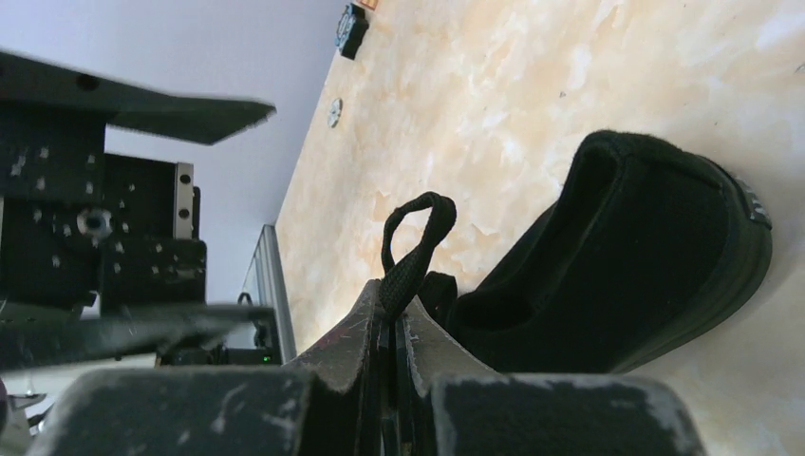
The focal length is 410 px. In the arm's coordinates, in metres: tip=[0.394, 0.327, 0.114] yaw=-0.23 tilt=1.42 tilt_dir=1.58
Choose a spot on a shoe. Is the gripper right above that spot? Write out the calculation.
Shoe: pixel (635, 265)
Going straight down, the gripper lands at: (480, 303)
Offset right in the picture ≈ 0.060 m
Offset up in the picture ≈ 0.001 m
Picture right, in the arm's axes = (cos(yaw), sin(yaw)) = (cos(-0.23), sin(-0.23)) = (0.974, -0.228)
Picture up, in the arm's axes = (-sin(yaw), cos(yaw)) = (0.228, 0.974)
Move = offset right × picture right + offset up × picture up = 0.060 × (0.974, -0.228) + 0.001 × (0.228, 0.974) = (0.059, -0.013) m
Target = tip + move = (0.394, 0.327) + (0.059, -0.013) = (0.453, 0.314) m
Length of the move = √(0.059² + (-0.013)²) = 0.060 m
Lined up (within 0.02 m)? 0.060 ≥ 0.02, so no
